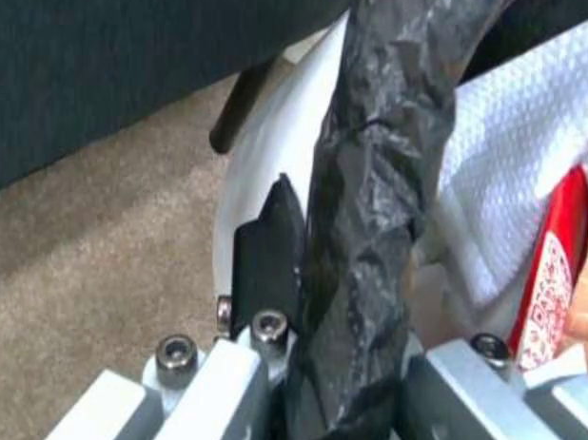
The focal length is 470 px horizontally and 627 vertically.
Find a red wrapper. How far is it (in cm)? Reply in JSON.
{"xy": [552, 280], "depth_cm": 13.7}
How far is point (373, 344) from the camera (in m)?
0.075
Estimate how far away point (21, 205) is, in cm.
41.4
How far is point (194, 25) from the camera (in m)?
0.224
